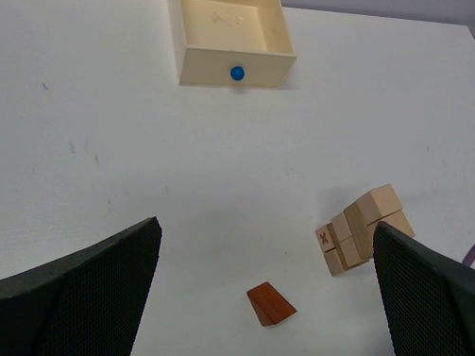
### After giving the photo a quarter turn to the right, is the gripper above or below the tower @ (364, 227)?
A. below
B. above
B

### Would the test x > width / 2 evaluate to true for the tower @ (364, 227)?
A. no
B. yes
B

